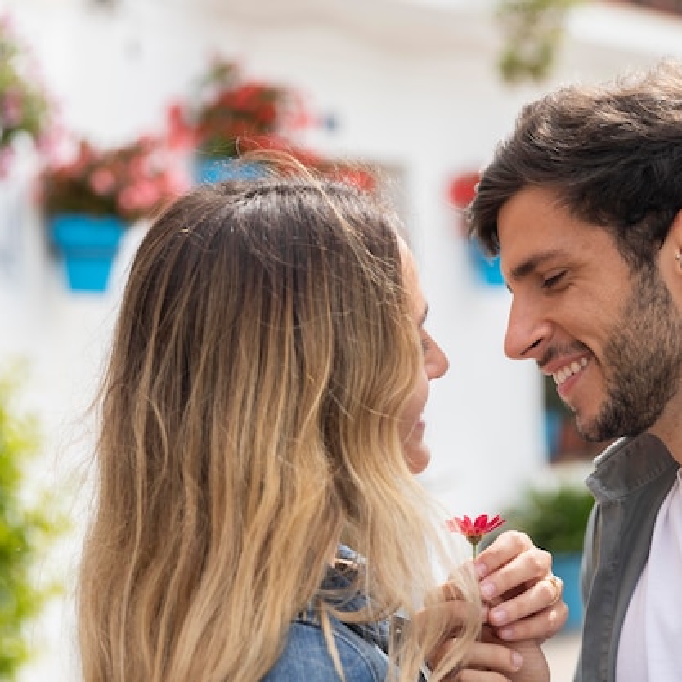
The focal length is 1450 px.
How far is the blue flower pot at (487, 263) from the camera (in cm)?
835.9
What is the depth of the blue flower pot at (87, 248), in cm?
544.1
